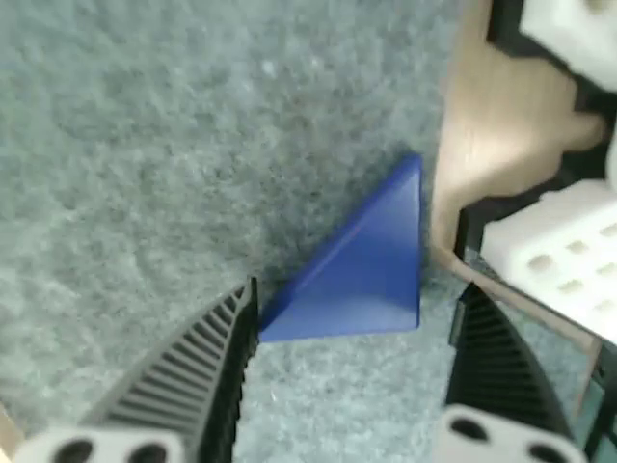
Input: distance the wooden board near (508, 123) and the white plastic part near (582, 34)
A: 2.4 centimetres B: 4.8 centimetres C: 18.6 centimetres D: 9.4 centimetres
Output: A
